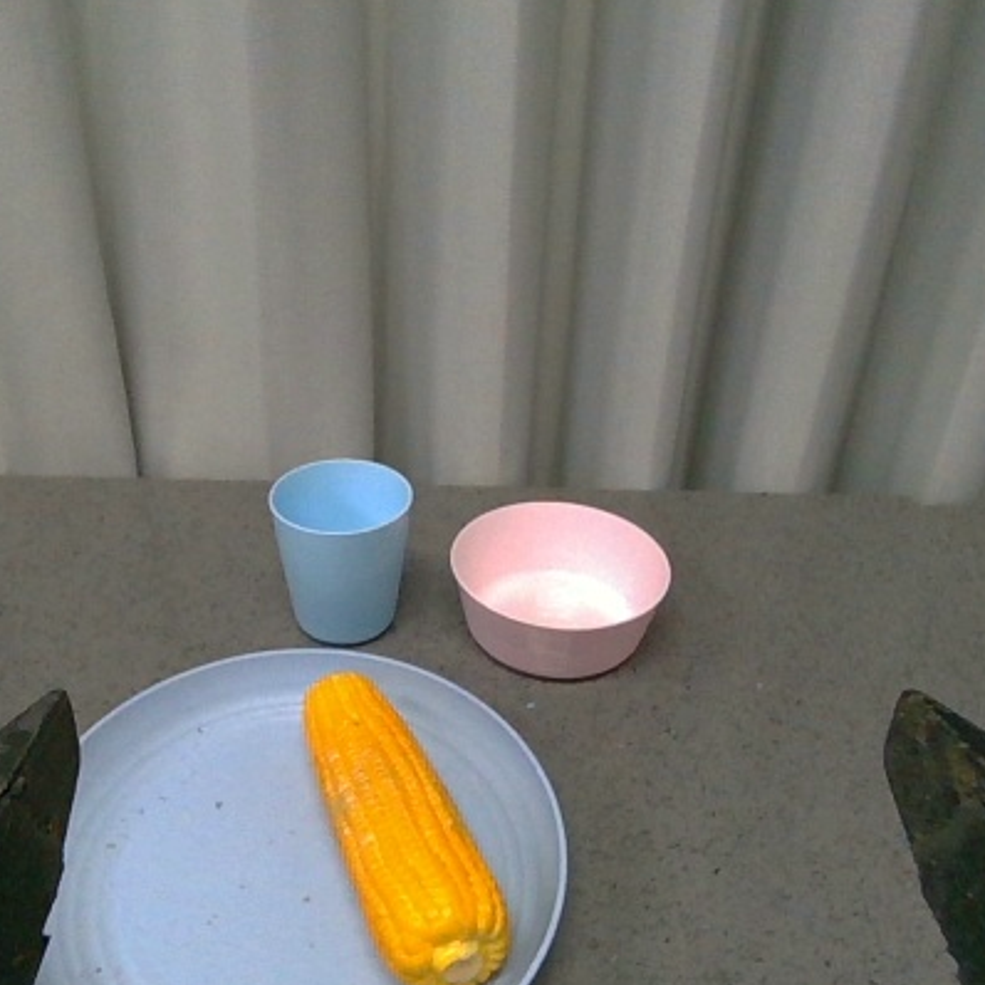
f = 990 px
Operator: Looking at the image, how far left or right of the fingertips is the plate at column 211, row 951?
Robot: left by 7.4 cm
Operator: By how much should the gripper move forward to bring its tips level with the plate?
Robot: 16.7 cm
Operator: if the hand moves 8 cm straight ahead, does it still fall short of the corn
Answer yes or no.
Robot: yes
Operator: Which one, up or down in the camera frame, makes the tool point straight at the plate?
Robot: down
